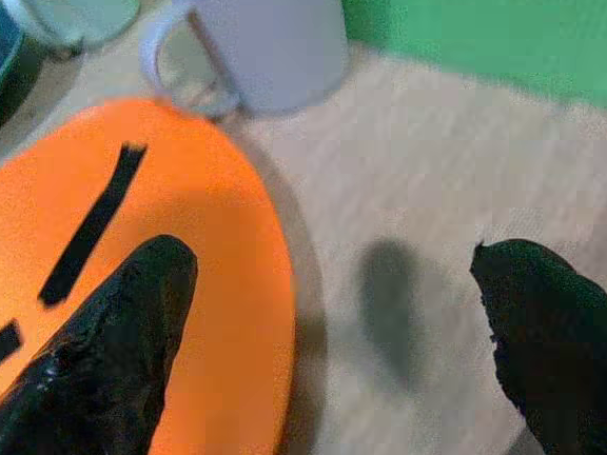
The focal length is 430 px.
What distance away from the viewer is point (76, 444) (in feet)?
0.19

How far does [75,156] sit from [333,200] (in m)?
0.16

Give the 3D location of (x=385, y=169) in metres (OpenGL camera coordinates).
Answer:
(0.037, 0.027, -0.194)

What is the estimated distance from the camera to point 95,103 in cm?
28.8

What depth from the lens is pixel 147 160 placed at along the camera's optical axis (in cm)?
22.8

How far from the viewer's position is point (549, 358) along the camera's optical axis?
73 millimetres

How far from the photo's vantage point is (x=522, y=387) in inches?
3.20

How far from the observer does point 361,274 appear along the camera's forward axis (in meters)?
0.17

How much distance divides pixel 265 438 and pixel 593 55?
189 mm

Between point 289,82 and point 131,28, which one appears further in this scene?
point 131,28

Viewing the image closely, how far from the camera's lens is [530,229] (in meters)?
0.16

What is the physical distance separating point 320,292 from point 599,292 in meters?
0.11

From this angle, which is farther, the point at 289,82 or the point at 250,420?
the point at 289,82

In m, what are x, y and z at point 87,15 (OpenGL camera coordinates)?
(-0.161, 0.159, -0.315)

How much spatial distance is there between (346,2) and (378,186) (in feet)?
0.35

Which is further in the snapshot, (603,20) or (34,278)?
(34,278)

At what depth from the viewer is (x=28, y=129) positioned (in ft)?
0.96

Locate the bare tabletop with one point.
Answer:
(444,181)
